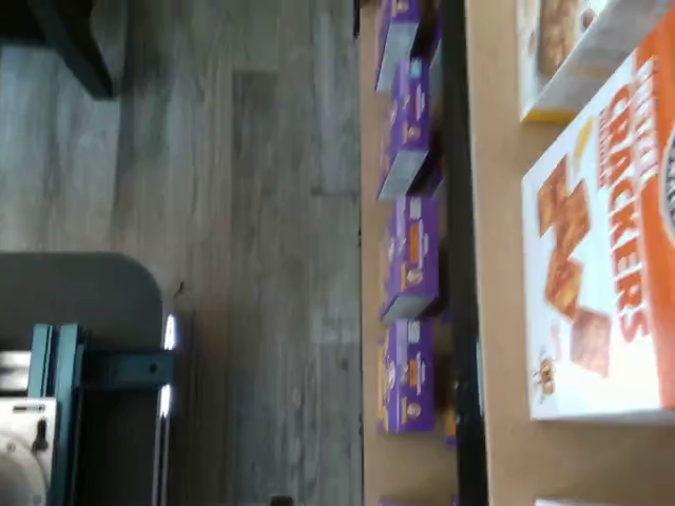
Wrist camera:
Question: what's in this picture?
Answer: a view down onto shelves holding a row of small boxes and some bigger food boxes, with a wood-look floor and some dark equipment off to the left.

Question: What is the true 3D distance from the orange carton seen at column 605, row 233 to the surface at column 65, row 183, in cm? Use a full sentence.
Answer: Taking depth into account, the orange carton seen at column 605, row 233 and the surface at column 65, row 183 are 103.7 centimetres apart.

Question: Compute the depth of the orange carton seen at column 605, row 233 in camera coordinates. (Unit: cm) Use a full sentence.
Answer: Seen from the camera, the orange carton seen at column 605, row 233 lies at a depth of 26.4 centimetres.

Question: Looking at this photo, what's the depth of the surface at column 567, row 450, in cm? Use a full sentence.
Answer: The surface at column 567, row 450 appears at a camera distance of 34.3 centimetres.

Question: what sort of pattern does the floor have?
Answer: it has a greyish wood-grain plank pattern.

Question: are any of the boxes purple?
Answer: yes, several are

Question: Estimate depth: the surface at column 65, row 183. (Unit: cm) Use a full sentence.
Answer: The surface at column 65, row 183 is at a depth of 110.6 centimetres.

